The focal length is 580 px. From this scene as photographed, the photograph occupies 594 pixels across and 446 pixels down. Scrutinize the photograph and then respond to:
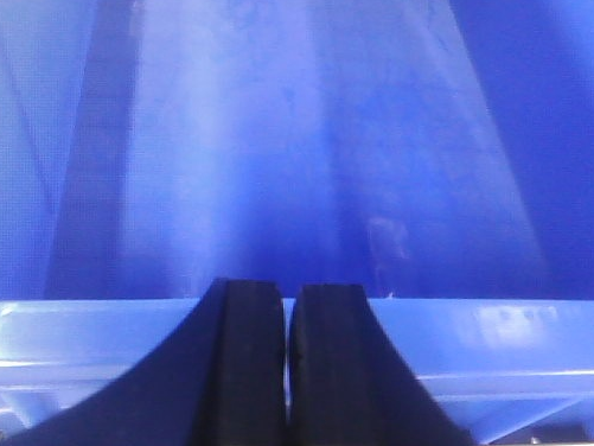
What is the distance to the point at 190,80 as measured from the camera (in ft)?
1.376

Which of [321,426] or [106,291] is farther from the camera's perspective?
[106,291]

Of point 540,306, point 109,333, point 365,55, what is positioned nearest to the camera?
point 109,333

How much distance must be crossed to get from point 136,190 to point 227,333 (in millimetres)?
278

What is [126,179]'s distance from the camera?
0.362m

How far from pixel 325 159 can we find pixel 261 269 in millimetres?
100

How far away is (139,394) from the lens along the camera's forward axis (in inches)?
3.09

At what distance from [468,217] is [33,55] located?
0.286 metres

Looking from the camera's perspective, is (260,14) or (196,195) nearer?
(196,195)

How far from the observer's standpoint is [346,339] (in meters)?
0.098

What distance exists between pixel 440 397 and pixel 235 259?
19.8 centimetres

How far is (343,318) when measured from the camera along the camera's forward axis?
0.339ft

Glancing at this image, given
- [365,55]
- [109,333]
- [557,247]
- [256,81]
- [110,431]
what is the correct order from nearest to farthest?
[110,431] → [109,333] → [557,247] → [256,81] → [365,55]

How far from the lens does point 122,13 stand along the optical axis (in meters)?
0.443

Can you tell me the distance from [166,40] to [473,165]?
0.813ft

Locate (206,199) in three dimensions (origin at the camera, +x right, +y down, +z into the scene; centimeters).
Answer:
(-5.7, -1.5, 36.7)

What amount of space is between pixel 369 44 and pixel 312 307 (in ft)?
1.371

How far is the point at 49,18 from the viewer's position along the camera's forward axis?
1.003 ft

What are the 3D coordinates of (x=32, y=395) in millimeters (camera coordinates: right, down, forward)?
(-78, 51, 174)

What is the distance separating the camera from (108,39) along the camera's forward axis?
424 mm

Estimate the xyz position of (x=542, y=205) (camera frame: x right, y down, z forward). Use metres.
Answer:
(0.164, -0.012, 0.402)

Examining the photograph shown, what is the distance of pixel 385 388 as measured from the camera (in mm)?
86

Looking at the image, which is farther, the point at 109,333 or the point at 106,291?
the point at 106,291
